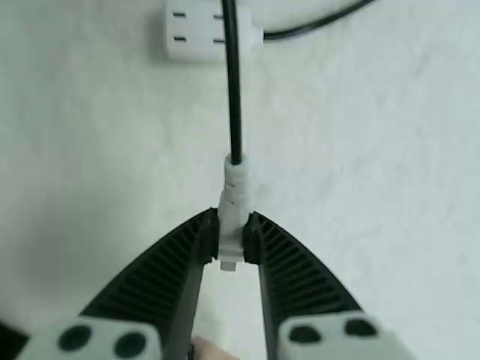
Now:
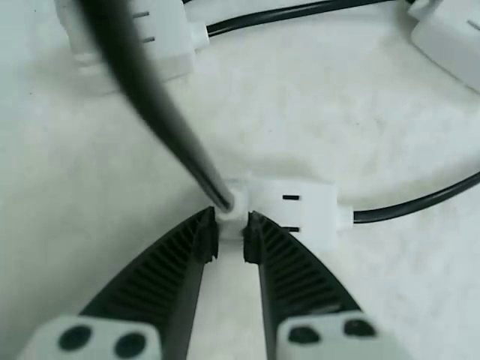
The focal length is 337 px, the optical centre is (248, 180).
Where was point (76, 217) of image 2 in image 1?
[97, 43]
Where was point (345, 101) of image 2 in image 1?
out of view
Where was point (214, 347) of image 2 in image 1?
[192, 125]
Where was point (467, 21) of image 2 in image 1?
out of view
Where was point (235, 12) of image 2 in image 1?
out of view
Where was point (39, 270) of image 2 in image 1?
[78, 78]
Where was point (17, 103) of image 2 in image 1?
out of view
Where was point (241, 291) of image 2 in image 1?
[207, 91]
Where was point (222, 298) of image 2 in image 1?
[195, 96]
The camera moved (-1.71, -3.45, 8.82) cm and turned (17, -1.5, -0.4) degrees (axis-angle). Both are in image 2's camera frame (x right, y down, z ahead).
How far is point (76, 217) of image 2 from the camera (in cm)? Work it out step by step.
Match in image 1: (97, 43)
Lens distortion: small
Corrected for the turn = (97, 43) rotated by (-17, 1.5, 0.4) degrees = (118, 150)
Parallax in y = 150 - 217 = -67 px
Pixels from centre = 150 - 180 = -30 px
Depth = (focal length * move down - pixels from centre * move ahead) / parallax = (337 * (-3.45) - (-30) * 8.82) / (-67) = (-1162.65 - (-264.6)) / (-67) = -898.05 / (-67) = 13.4 cm
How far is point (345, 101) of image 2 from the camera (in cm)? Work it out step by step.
Match in image 1: out of view, so can't triangulate
Depth by eye ~ 13.8 cm
